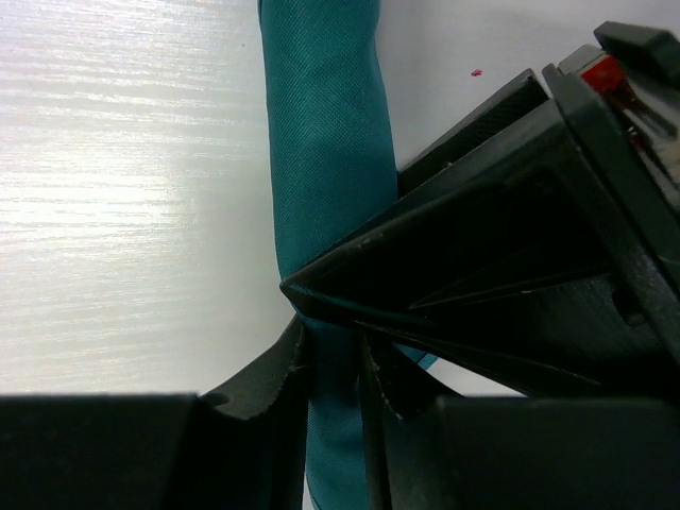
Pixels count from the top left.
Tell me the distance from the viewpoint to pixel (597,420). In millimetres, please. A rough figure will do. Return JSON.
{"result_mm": 32}
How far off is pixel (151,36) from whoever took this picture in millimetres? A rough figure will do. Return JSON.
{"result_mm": 114}
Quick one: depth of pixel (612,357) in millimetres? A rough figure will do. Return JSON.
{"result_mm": 88}
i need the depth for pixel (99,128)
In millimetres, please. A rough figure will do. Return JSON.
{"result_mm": 119}
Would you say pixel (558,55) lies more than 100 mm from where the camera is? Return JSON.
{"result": true}
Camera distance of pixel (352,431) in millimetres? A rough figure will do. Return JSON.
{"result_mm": 138}
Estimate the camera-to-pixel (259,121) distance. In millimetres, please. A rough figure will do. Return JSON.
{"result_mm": 128}
